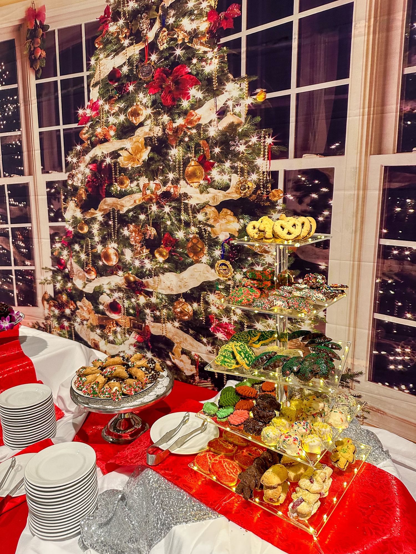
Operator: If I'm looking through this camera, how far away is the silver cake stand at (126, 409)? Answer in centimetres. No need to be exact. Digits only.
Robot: 147
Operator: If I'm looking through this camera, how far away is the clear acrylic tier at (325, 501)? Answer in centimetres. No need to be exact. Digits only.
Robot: 118
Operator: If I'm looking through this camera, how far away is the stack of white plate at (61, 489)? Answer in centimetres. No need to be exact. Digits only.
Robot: 117
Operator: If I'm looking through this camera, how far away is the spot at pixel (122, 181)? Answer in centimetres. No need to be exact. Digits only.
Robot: 197
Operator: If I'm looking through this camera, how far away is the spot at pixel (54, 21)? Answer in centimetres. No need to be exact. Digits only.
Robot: 206
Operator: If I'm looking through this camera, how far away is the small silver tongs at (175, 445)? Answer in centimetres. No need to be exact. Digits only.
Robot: 135
